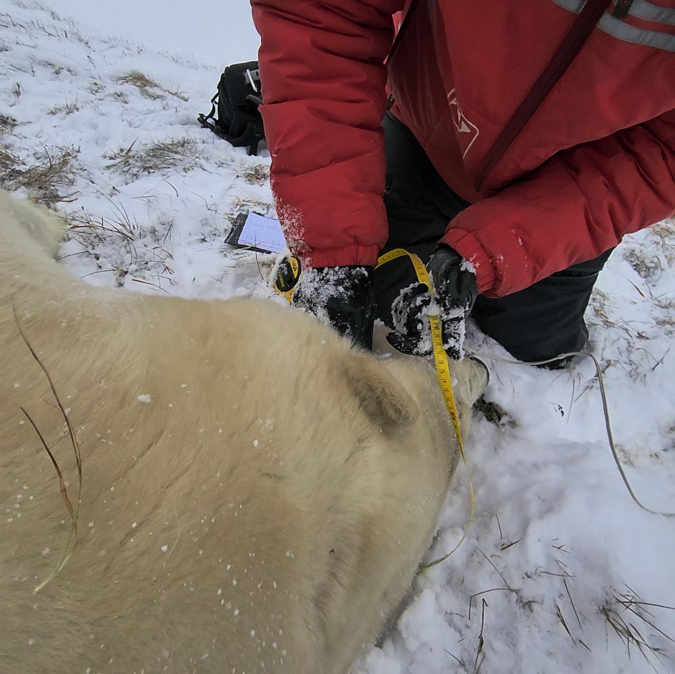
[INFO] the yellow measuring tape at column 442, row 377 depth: 839 mm
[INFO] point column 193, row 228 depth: 1251 mm
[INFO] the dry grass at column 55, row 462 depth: 525 mm
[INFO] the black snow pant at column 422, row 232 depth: 1142 mm
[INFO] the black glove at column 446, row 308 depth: 843 mm
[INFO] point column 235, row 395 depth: 600 mm
